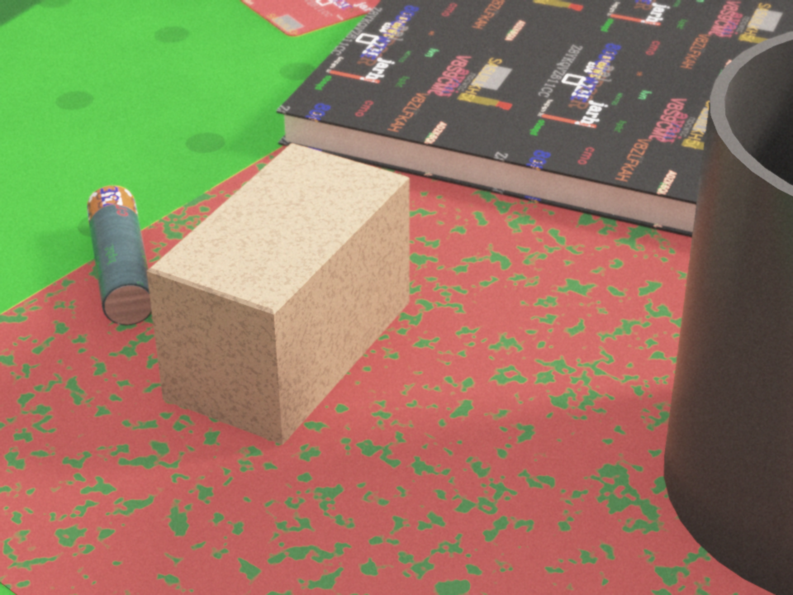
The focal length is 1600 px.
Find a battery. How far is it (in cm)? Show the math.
Position in the image: (119, 255)
Edges: (94, 259), (145, 251)
Span in the image = √((145 - 94)² + (259 - 251)²) = 52 px
True span ≈ 1.4 cm
Distance = focal length × true span / span in the image = 1600 × 1.4 / 52 = 43.1 cm
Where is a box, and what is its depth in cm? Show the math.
Position in the image: (282, 290)
Edges: (174, 403), (382, 169)
Span in the image = √((382 - 174)² + (403 - 169)²) = 313 px
True span ≈ 8.1 cm
Distance = focal length × true span / span in the image = 1600 × 8.1 / 313 = 41.4 cm
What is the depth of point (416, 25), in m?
0.551
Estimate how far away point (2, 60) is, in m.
0.560
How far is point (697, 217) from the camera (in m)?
0.344
